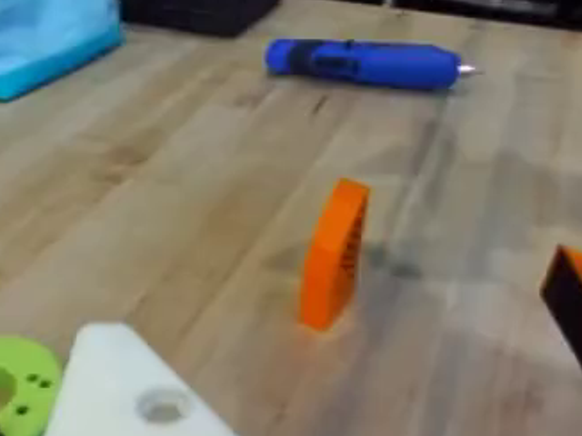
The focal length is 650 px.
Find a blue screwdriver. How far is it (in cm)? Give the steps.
Pixel: (412, 66)
Edge pixels: (266, 54), (473, 71)
Apparent size = sqrt((473 - 266)**2 + (71 - 54)**2) = 208 px
Actual size ~ 23.3 cm
Depth = focal length * actual size / apparent size = 650 * 23.3 / 208 = 72.8 cm
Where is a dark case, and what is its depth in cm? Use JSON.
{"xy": [209, 4], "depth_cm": 79.2}
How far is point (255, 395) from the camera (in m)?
0.366
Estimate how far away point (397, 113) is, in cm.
65.0
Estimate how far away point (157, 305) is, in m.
0.426
